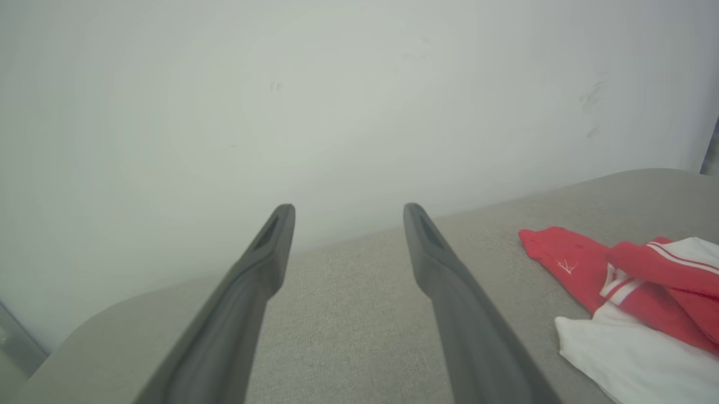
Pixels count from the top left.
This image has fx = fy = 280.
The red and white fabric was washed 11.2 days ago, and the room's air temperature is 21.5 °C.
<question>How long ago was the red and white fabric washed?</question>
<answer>The red and white fabric was washed 11.2 days ago.</answer>
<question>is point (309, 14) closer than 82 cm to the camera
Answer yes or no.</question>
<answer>yes</answer>
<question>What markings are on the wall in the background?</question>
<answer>The pale wall has a few faint scuffs and smudges on it.</answer>
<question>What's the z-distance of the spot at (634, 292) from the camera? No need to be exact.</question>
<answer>~22 cm</answer>
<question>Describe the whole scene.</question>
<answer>Two dark grey gripper fingers reach over a plain greyish surface with rounded corners, set against a pale, scuffed wall. Crumpled red and white fabric lies at the right side. The space between the fingers is empty.</answer>
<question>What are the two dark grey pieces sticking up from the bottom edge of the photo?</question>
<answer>The gripper's fingers</answer>
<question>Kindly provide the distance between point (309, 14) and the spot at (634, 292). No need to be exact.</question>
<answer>~57 cm</answer>
